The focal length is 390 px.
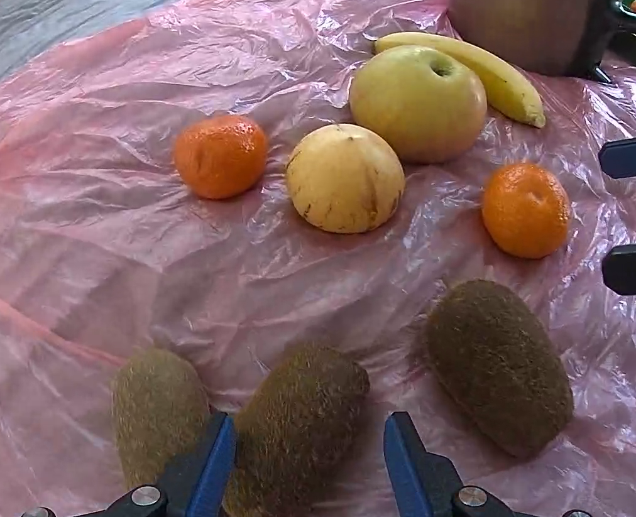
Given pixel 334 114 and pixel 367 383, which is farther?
pixel 334 114

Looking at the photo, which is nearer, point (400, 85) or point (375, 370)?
point (375, 370)

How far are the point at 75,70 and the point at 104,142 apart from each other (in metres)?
0.130

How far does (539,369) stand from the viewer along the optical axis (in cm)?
11.6

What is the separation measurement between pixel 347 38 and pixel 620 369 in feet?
0.825

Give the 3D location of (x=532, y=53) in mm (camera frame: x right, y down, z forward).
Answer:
(174, -178, 251)

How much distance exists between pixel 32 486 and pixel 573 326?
25.0 centimetres

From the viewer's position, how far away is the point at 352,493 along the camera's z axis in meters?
0.114

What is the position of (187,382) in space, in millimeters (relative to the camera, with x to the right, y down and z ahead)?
(-49, 46, 134)

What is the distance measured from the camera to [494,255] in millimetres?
164

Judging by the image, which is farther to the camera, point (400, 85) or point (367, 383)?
point (400, 85)

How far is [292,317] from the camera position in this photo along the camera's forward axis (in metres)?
0.153

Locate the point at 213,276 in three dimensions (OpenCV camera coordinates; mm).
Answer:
(-45, 7, 164)

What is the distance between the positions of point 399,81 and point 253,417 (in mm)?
162

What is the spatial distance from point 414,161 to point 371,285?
0.260 feet

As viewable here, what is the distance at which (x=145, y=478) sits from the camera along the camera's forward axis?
10.8cm

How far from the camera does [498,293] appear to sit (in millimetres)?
133

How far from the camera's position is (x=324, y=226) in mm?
168

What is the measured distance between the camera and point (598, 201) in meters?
0.168

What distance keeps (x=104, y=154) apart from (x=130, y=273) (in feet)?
0.286

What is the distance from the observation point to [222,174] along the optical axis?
0.568 ft
